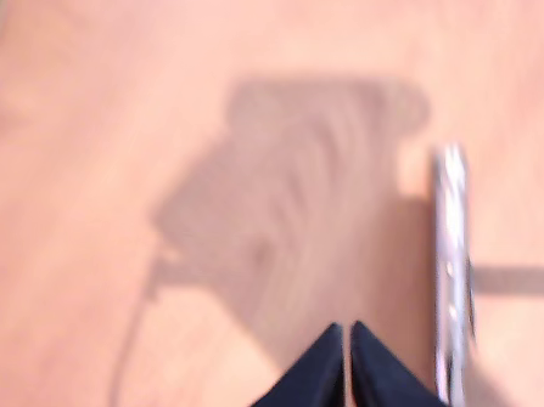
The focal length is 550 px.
The point at <512, 286> is at a depth of 9.8 inches.
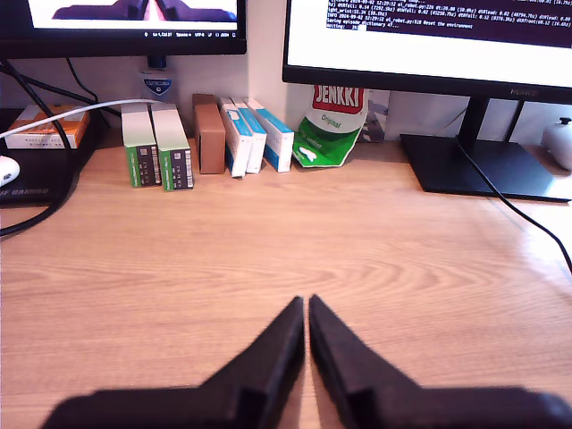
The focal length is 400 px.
The point at <237, 82> is at a depth of 22.8 inches.
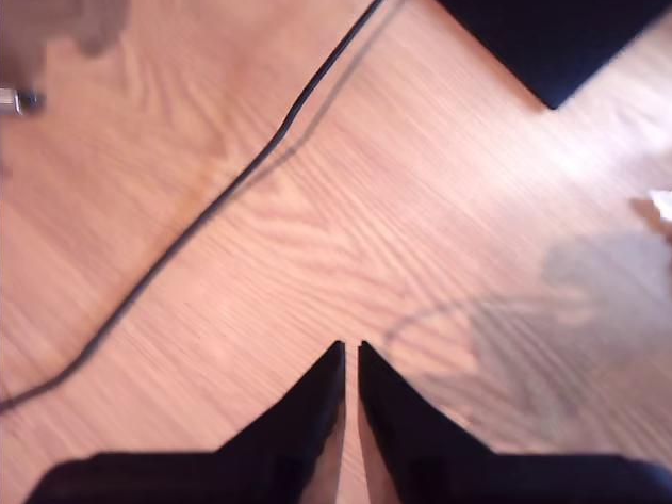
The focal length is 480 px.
The point at <612, 304> is at a depth of 9.5 inches.
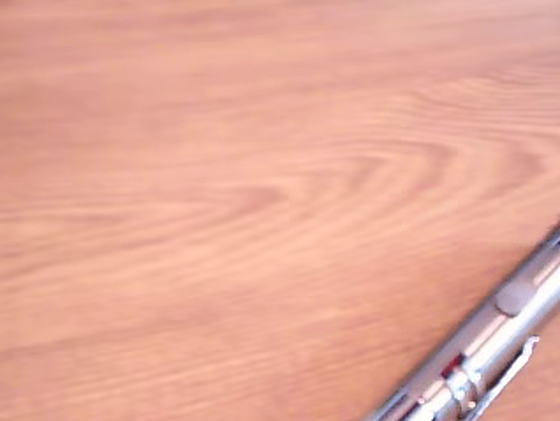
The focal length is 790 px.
The point at <185, 178> is at a depth of 10.7 inches.
